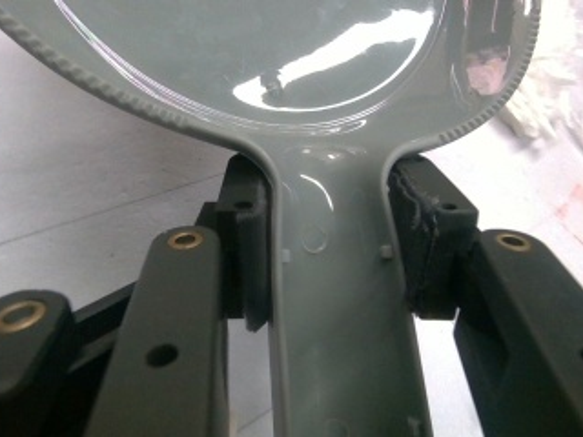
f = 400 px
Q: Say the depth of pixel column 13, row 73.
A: 7 in.
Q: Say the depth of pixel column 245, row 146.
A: 3 in.
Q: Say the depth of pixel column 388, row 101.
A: 4 in.
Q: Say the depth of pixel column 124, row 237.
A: 6 in.
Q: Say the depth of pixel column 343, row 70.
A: 4 in.
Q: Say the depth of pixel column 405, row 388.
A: 3 in.
